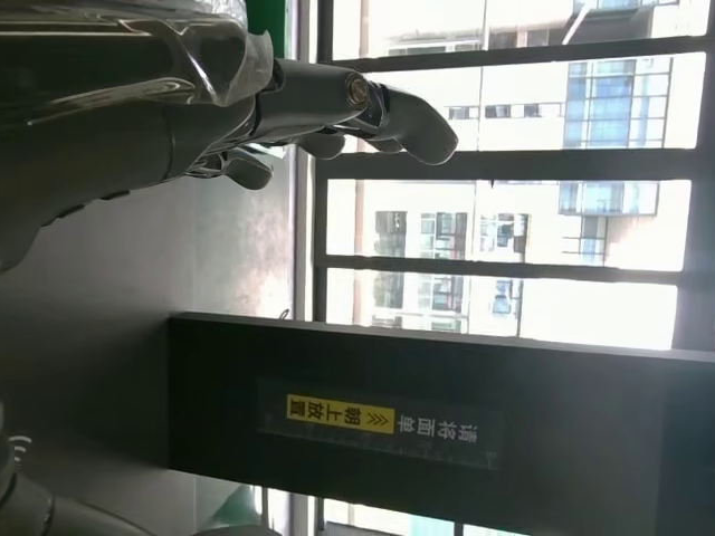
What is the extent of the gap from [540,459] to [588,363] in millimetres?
69

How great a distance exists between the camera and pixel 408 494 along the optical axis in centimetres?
33.7

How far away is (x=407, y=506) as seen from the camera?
338 mm

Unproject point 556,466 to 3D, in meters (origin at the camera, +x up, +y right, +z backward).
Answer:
(-0.125, 0.126, -0.312)

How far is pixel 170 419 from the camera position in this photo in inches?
14.99

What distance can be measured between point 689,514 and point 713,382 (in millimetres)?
81

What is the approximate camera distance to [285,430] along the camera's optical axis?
0.355 m

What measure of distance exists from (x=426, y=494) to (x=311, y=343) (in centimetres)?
13.0

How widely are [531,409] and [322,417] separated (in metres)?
0.141

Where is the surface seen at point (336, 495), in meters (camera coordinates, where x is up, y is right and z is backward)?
(-0.165, -0.016, -0.349)

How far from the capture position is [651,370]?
294 mm

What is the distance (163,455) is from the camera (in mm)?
389

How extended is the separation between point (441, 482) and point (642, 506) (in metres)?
0.120

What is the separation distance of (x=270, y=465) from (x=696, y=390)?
0.925ft

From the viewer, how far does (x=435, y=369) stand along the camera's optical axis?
1.071 ft

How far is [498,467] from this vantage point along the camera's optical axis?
32.1 cm

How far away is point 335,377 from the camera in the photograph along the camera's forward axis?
343 mm

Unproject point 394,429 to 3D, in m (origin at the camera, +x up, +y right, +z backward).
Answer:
(-0.112, 0.025, -0.336)
